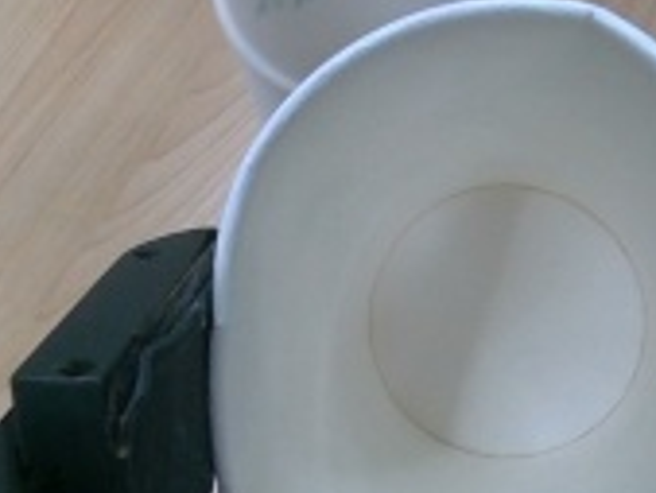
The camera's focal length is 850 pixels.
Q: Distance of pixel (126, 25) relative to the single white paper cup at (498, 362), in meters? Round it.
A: ~0.24 meters
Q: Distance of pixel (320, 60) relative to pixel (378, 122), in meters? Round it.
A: ~0.08 meters
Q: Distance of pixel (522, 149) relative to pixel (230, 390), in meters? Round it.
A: ~0.05 meters
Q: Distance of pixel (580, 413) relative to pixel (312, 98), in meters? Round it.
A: ~0.06 meters
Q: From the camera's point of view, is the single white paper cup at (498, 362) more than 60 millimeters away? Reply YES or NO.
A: YES
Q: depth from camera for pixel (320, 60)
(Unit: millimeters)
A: ~176 millimeters
